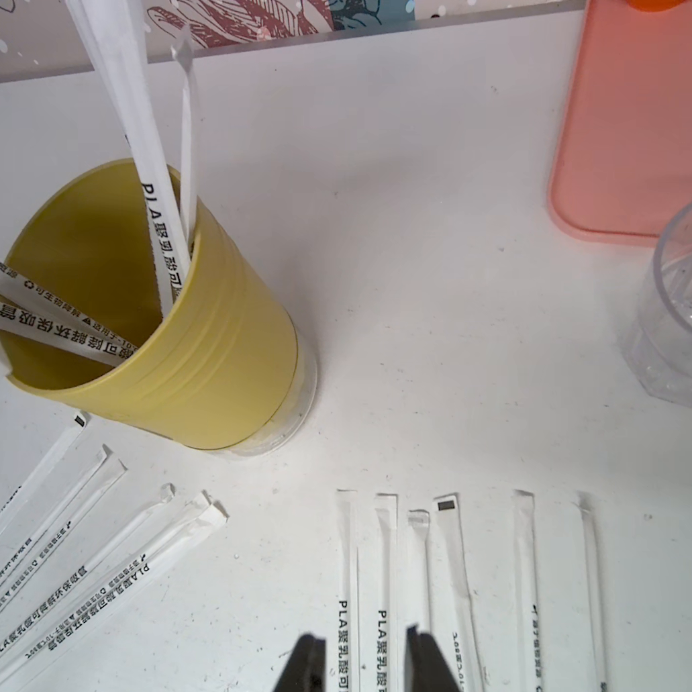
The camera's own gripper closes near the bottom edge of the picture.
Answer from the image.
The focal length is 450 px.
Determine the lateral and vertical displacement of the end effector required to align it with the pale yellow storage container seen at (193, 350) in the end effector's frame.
7.6 centimetres to the left and 1.5 centimetres up
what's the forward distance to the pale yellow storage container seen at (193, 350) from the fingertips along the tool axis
12.7 centimetres
